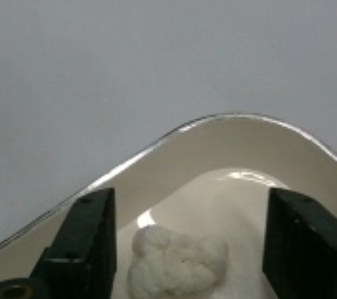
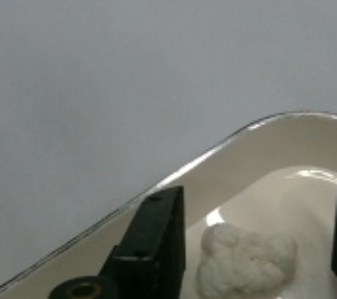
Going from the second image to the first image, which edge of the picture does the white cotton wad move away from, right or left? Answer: right
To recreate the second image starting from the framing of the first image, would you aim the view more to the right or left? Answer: left
